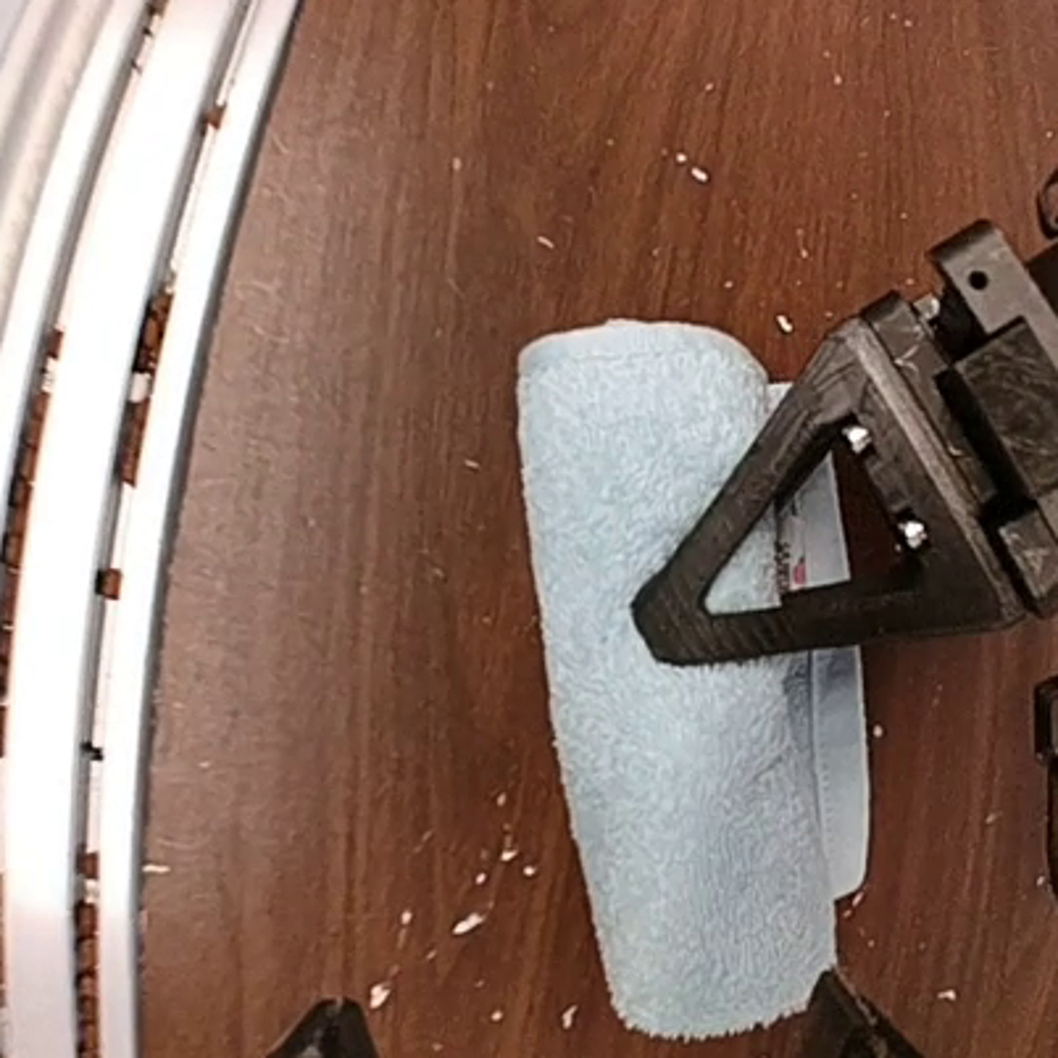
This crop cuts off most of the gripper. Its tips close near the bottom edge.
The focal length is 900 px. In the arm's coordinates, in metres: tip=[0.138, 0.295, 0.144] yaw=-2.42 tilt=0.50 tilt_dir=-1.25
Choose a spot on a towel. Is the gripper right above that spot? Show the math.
Towel: pixel (711, 869)
Where the gripper would land: (480, 806)
Gap right in the picture ≈ 0.044 m
Gap up in the picture ≈ -0.006 m
Picture right, in the arm's axes = (cos(yaw), sin(yaw)) = (cos(-2.42), sin(-2.42)) = (-0.751, -0.661)
Picture up, in the arm's axes = (-sin(yaw), cos(yaw)) = (0.661, -0.751)
Move = gap right × picture right + gap up × picture up = 0.044 × (-0.751, -0.661) + (-0.006) × (0.661, -0.751) = (-0.037, -0.025) m
Goal = tip + move = (0.138, 0.295) + (-0.037, -0.025) = (0.101, 0.270) m
Distance to move = √((-0.037)² + (-0.025)²) = 0.045 m
Lined up (within 0.02 m)? 0.045 ≥ 0.02, so no
